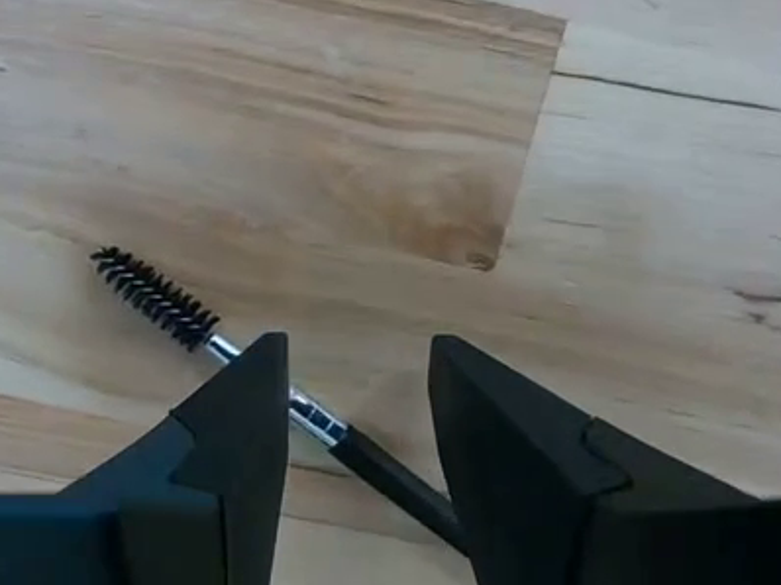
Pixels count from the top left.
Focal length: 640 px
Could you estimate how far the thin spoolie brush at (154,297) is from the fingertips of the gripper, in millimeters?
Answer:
approximately 40 mm
